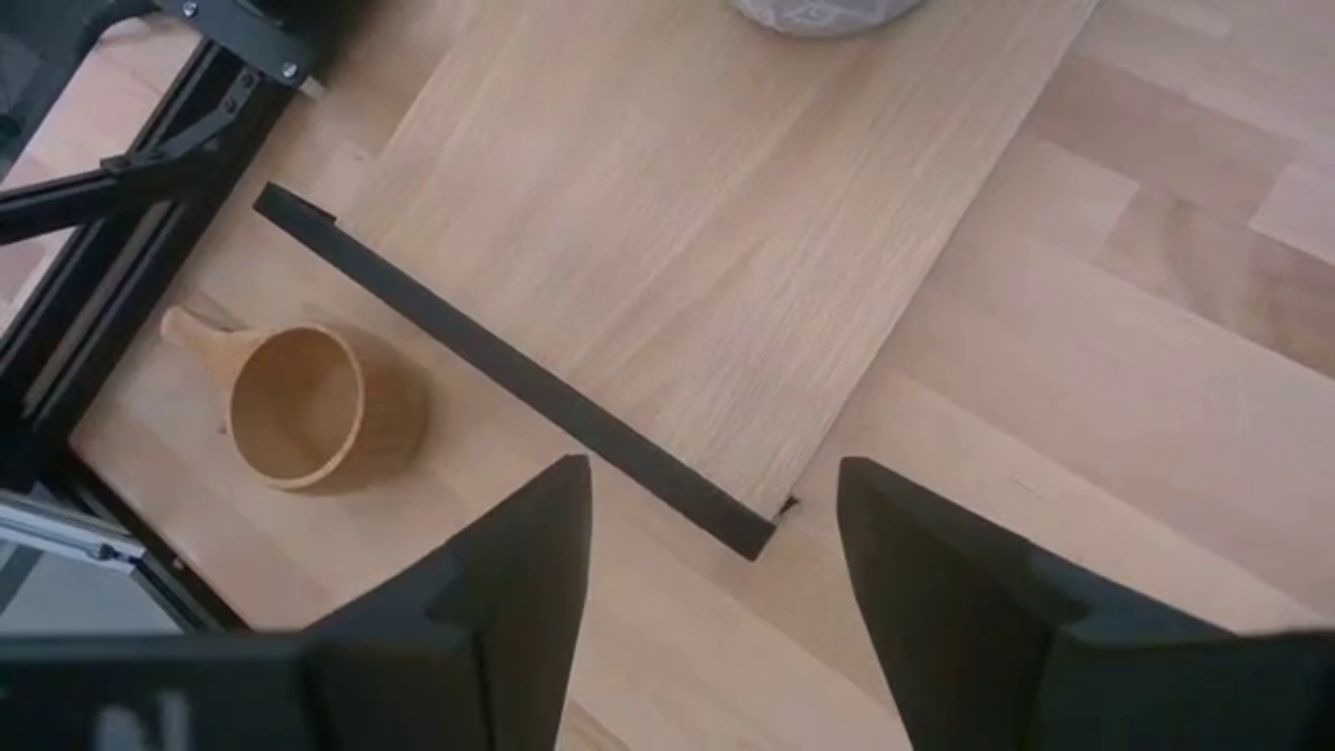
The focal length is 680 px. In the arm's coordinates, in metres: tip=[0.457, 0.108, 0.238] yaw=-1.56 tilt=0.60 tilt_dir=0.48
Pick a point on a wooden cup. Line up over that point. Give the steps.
Wooden cup: at (293, 403)
Where the gripper would land: (795, 492)
Gap right in the picture ≈ -0.296 m
Gap up in the picture ≈ 0.050 m
Picture right, in the arm's axes = (cos(yaw), sin(yaw)) = (cos(-1.56), sin(-1.56)) = (0.011, -1.000)
Picture up, in the arm's axes = (-sin(yaw), cos(yaw)) = (1.000, 0.011)
Move = gap right * picture right + gap up * picture up = -0.296 * (0.011, -1.000) + 0.050 * (1.000, 0.011) = (0.047, 0.297) m
Goal = tip + move = (0.457, 0.108) + (0.047, 0.297) = (0.504, 0.405) m
Distance to move = sqrt(0.047^2 + 0.297^2) = 0.301 m
Already lined up (within 0.02 m)? 0.301 >= 0.02, so no
